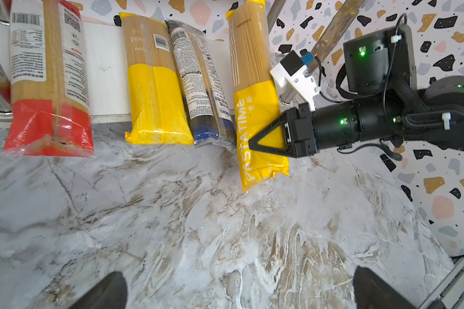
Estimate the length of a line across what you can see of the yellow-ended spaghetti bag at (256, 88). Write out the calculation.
True size ~ 6.5 cm
Opposite edges: (235, 91), (274, 86)
Apparent size = sqrt((274 - 235)**2 + (91 - 86)**2) = 39 px
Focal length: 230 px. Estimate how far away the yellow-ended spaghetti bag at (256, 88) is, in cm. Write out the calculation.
Depth = focal length * true size / apparent size = 230 * 6.5 / 39 = 38.3 cm
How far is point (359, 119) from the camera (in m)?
0.293
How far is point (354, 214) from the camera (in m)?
0.513
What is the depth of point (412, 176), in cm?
68.3
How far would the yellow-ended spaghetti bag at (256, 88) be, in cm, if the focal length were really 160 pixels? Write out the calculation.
Depth = focal length * true size / apparent size = 160 * 6.5 / 39 = 26.7 cm
